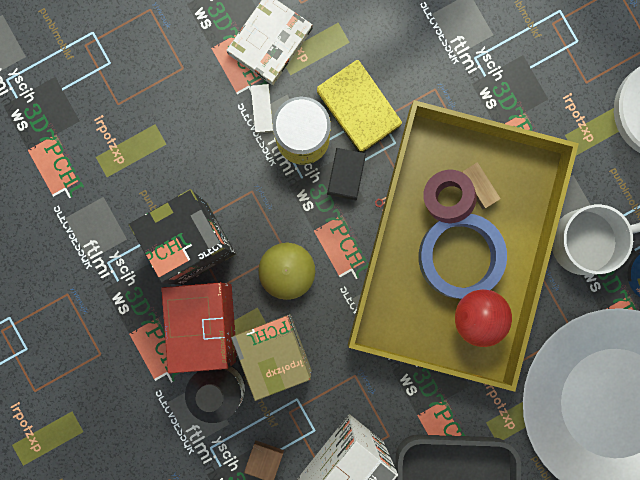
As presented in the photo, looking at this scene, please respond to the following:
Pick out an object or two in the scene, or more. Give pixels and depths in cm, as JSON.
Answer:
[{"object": "bottle", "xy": [215, 394], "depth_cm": 139.7}, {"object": "block", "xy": [262, 109], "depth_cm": 154.2}]

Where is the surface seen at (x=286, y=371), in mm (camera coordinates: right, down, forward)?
(-36, 141, 1354)

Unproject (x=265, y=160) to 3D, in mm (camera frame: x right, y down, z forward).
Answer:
(-67, -98, 1555)

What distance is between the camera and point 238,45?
1534 millimetres

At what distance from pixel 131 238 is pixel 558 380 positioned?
55.0cm

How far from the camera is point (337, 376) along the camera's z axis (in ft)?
5.065

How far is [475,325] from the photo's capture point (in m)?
1.445

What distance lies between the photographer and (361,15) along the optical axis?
1564mm

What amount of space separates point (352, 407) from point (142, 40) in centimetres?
52.1

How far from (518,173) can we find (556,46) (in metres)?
0.165

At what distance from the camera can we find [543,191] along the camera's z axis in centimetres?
155.1

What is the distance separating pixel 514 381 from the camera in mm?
1469

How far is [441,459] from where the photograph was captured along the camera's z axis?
153.6 centimetres

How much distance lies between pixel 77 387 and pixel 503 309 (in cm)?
52.5

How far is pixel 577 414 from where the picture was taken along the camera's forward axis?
60.55 inches
